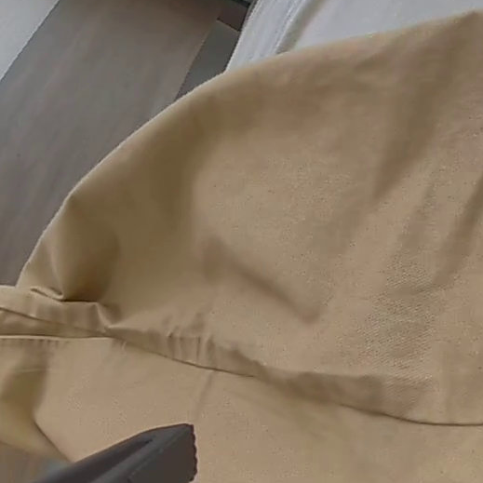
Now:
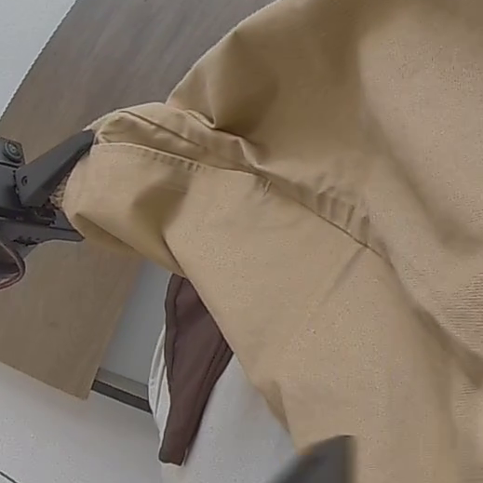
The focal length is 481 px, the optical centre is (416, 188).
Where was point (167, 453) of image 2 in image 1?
out of view
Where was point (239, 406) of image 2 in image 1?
out of view
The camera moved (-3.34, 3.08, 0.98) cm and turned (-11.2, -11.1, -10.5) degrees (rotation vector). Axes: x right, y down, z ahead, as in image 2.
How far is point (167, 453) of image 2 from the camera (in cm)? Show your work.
Same point in image 1: out of view, so can't triangulate
Depth ≈ 42.8 cm
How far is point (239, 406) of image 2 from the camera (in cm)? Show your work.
Same point in image 1: out of view, so can't triangulate
Depth ≈ 36.1 cm
